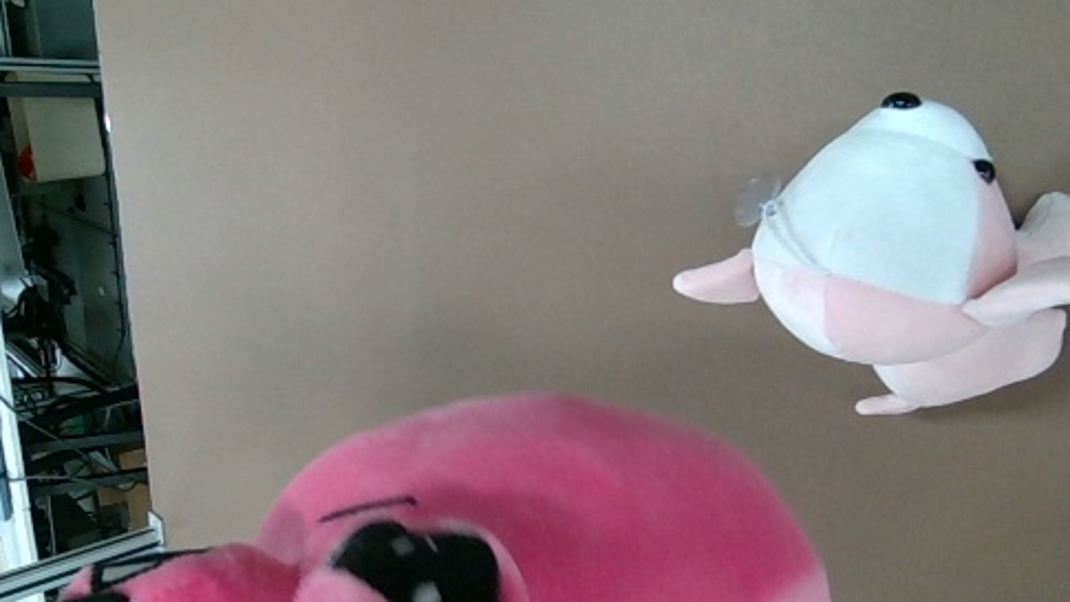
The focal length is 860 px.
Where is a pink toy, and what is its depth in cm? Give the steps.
Pixel: (892, 259)
Endpoints: (840, 356), (982, 143)
Apparent size = √((982 − 840)² + (356 − 143)²) = 256 px
Physical size ≈ 10.1 cm
Depth = focal length × physical size ÷ apparent size = 860 × 10.1 ÷ 256 = 33.9 cm
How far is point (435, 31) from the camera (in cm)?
73.1
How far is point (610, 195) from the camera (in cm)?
63.0
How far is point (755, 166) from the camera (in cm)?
54.0
